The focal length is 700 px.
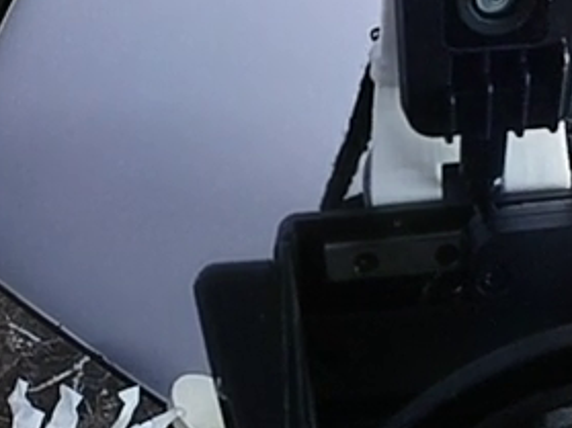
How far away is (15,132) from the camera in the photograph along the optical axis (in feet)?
2.584

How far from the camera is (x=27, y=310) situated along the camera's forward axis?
76.4 centimetres

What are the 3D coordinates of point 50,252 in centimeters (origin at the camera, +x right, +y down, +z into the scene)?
(-28.3, 4.6, 81.3)

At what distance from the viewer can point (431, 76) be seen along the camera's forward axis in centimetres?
14.0

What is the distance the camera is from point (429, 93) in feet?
0.472

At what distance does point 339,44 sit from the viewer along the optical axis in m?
0.696

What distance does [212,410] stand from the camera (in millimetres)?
608

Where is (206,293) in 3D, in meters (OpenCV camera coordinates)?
(-0.017, 0.017, 0.149)

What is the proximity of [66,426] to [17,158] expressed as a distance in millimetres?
548

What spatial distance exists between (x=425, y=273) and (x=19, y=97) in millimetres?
720

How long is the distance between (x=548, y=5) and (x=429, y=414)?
87 millimetres

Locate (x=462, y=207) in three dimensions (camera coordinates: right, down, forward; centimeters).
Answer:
(4.3, -0.2, 16.6)

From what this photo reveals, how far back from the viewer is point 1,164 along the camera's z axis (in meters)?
0.801

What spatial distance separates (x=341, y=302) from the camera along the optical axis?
0.167 m

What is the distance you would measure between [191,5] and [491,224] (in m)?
0.618

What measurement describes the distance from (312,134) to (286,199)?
7.6 centimetres

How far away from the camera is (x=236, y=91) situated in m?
0.727

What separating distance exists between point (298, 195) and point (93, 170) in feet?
0.776
